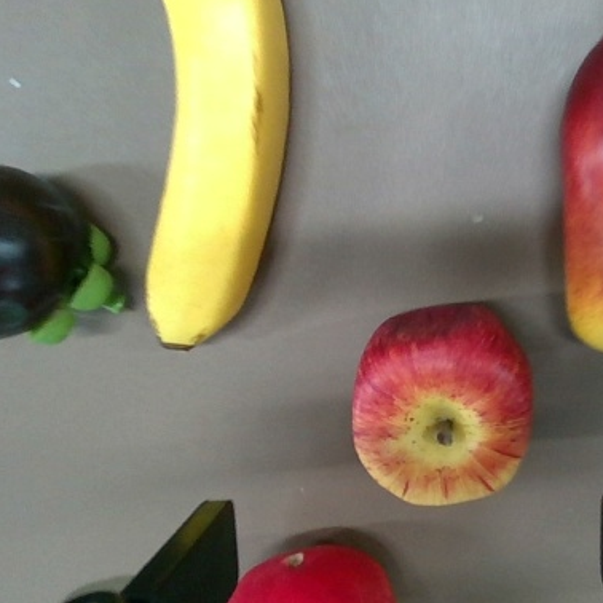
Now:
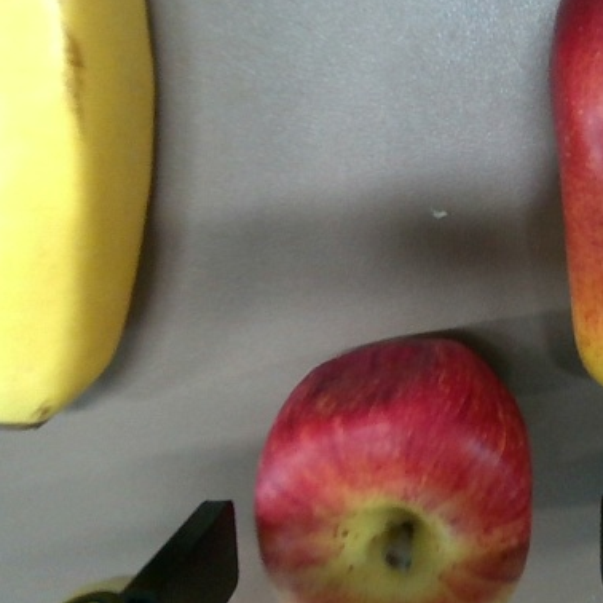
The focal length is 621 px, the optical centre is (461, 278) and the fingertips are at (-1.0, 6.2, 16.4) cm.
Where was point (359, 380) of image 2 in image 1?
[423, 324]
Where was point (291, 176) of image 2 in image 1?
[375, 185]
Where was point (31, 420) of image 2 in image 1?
[190, 342]
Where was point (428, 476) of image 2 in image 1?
[469, 382]
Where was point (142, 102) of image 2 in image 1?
[282, 133]
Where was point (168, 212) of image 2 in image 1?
[288, 207]
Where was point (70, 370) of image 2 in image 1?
[222, 309]
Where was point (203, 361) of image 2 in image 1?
[301, 314]
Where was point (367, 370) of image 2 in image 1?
[427, 320]
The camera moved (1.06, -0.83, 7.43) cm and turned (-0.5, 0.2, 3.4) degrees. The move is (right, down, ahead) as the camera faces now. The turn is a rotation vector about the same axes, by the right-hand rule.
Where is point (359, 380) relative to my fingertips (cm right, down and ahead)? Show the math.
Match in image 1: (423, 324)
Lens distortion: small
Without the rotation = (423, 324) rotated by (0.5, -0.2, -3.4) degrees = (423, 321)
Shift in x = 423 - 359 = 64 px
Pixels from centre = 423 - 461 = -38 px
Depth = (focal length * move right - pixels from centre * move ahead) / shift = (621 * 1.06 - (-38) * 7.43) / 64 = (658.26 - (-282.34)) / 64 = 940.6 / 64 = 14.7 cm
Right of the camera = (x - centre x) * depth / focal length = (359 - 461) * 14.7 / 621 = -2.4 cm
Down from the camera = (y - centre y) * depth / focal length = (380 - 278) * 14.7 / 621 = 2.4 cm
From the fingertips = (right, down, depth) - fingertips = (-2.4, 2.4, 14.7) - (-1.0, 6.2, 16.4) = (-1.4, -3.8, -1.7) cm
Between the fingers? no
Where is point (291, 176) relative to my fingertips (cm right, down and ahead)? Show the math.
Match in image 1: (375, 185)
Lens distortion: small
Without the rotation = (375, 185) rotated by (0.5, -0.2, -3.4) degrees = (367, 185)
Shift in x = 367 - 291 = 76 px
Pixels from centre = 367 - 461 = -94 px
Depth = (focal length * move right - pixels from centre * move ahead) / shift = (621 * 1.06 - (-94) * 7.43) / 76 = (658.26 - (-698.42)) / 76 = 1356.68 / 76 = 17.9 cm
Right of the camera = (x - centre x) * depth / focal length = (291 - 461) * 17.9 / 621 = -4.9 cm
Down from the camera = (y - centre y) * depth / focal length = (176 - 278) * 17.9 / 621 = -2.9 cm
From the fingertips = (right, down, depth) - fingertips = (-4.9, -2.9, 17.9) - (-1.0, 6.2, 16.4) = (-3.9, -9.1, 1.5) cm
Between the fingers? no
